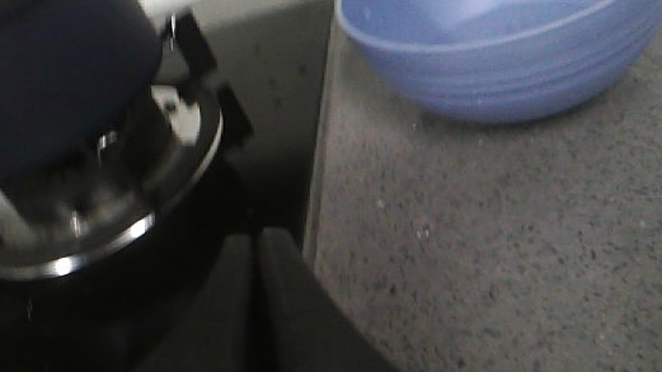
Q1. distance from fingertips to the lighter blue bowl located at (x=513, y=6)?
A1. 287 mm

